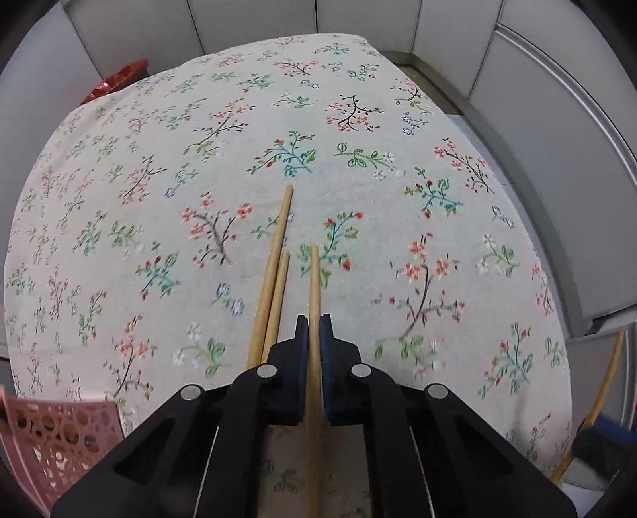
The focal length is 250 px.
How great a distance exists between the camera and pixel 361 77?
0.680 ft

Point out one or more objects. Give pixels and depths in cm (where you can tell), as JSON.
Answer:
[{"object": "floral cloth", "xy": [119, 191], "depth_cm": 17.3}, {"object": "pink perforated basket", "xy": [59, 434]}]

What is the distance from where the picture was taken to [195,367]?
12.4cm

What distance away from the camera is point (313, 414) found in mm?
113

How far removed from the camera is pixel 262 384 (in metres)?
0.074

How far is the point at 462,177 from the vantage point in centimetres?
15.8

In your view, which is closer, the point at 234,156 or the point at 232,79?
the point at 234,156

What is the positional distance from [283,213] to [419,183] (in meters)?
0.099

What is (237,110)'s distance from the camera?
7.64 inches

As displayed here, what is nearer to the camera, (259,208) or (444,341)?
(444,341)

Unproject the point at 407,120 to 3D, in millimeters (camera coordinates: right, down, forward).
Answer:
(83, -129, 182)

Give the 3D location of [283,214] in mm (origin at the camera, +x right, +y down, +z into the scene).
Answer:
(-19, -31, 151)

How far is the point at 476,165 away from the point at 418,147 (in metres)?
0.055

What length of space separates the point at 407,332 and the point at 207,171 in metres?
0.180

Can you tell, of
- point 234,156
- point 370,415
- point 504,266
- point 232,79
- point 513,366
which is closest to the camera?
point 370,415

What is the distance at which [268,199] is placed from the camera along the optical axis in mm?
159

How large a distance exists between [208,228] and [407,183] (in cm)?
14.2

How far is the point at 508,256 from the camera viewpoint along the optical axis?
0.134m
